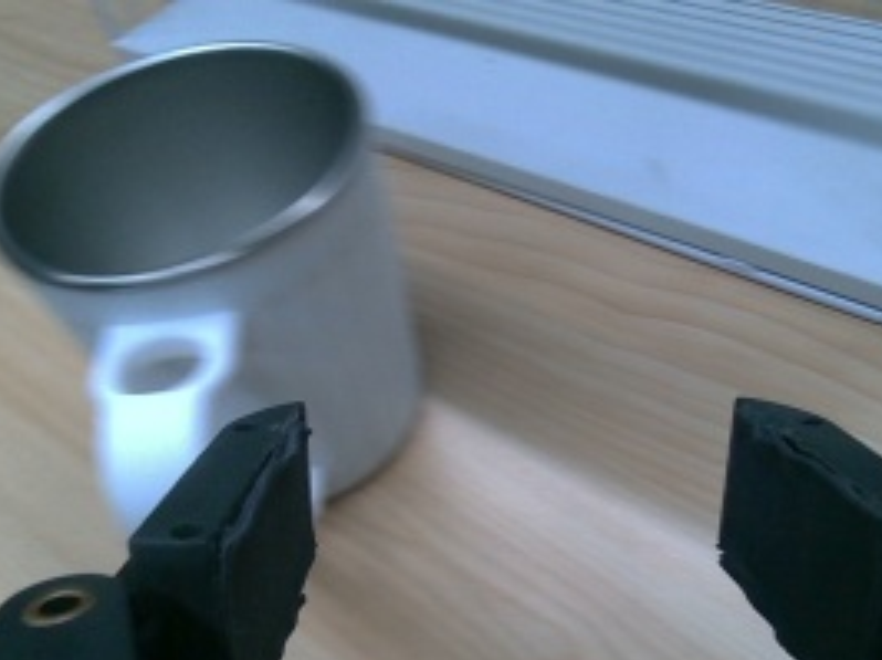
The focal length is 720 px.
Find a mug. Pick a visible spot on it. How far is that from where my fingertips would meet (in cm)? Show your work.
Where the fingertips would meet: pixel (513, 439), depth ≈ 11.2 cm
Mug: pixel (237, 283), depth ≈ 13.8 cm
Ahead = object depth − fingertip depth = 13.8 − 11.2 = 2.6 cm
Right of the fingertips ≈ -5.1 cm
Down from the fingertips ≈ -2.8 cm
Total distance = √(ahead² + right² + down²) = √(2.6² + (-5.1)² + (-2.8)²) = 6.4 cm
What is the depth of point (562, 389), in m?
0.233
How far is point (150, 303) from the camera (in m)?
0.137
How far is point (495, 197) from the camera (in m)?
0.291
